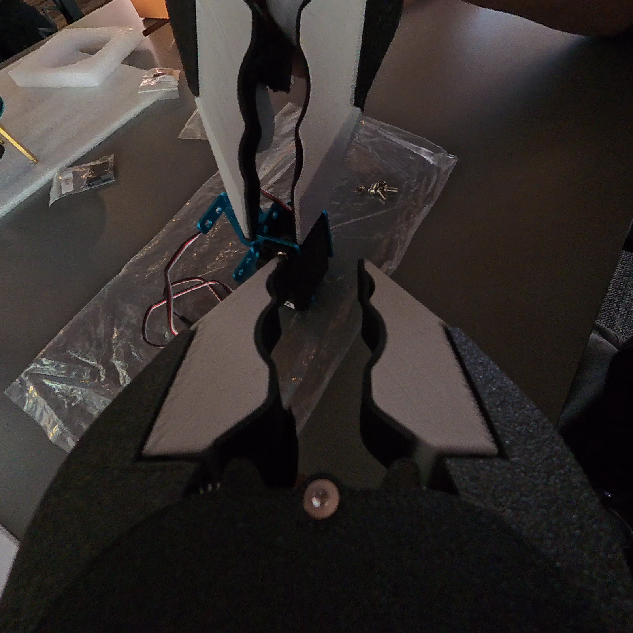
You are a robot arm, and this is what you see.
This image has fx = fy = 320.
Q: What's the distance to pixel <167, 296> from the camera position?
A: Looks like 187 mm.
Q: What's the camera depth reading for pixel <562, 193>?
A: Maybe 205 mm.
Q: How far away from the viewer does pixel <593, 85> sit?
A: Its depth is about 242 mm.
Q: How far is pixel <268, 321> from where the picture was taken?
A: The camera is 101 mm from pixel <268, 321>.
